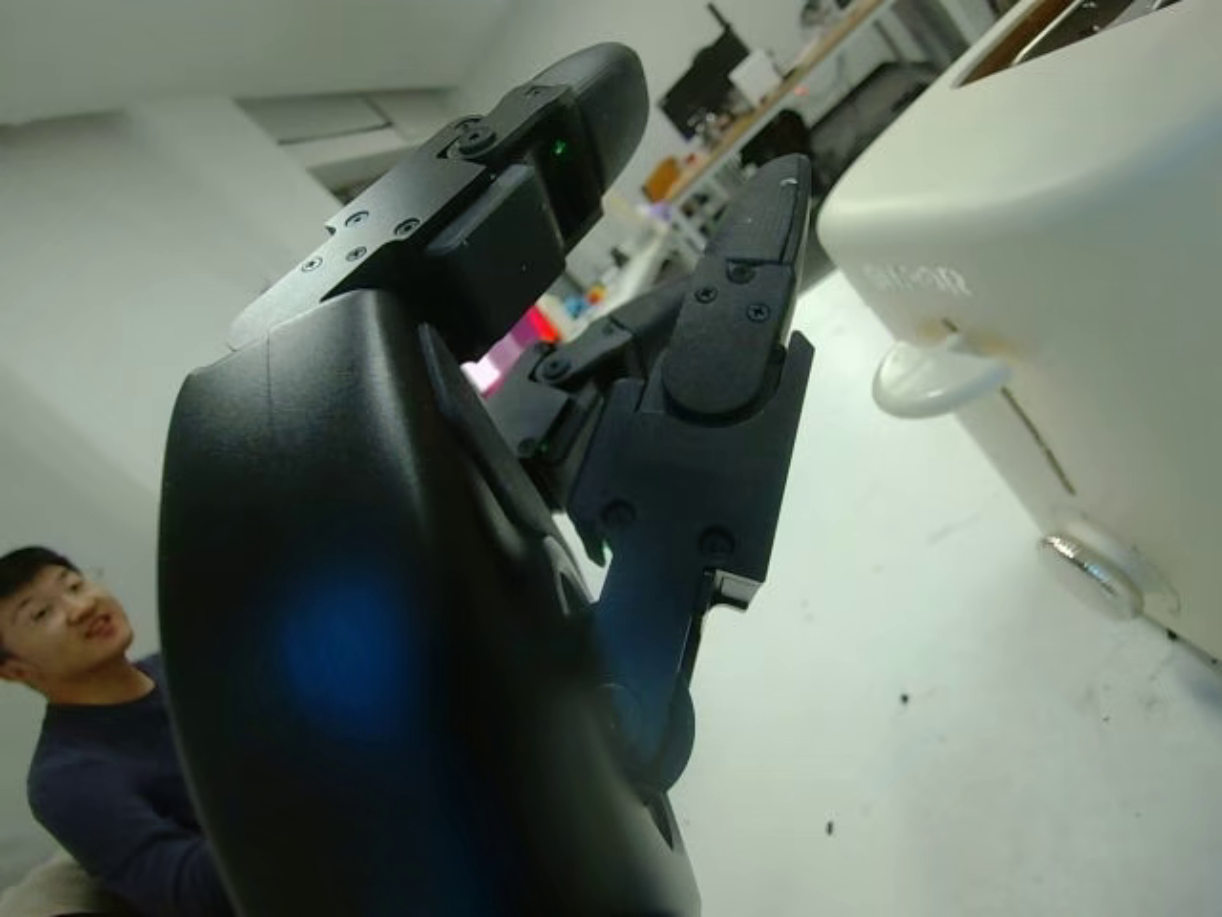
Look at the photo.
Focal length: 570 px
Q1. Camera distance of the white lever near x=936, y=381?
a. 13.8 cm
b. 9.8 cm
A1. a. 13.8 cm

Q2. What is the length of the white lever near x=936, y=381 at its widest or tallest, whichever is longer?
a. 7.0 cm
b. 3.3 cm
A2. b. 3.3 cm

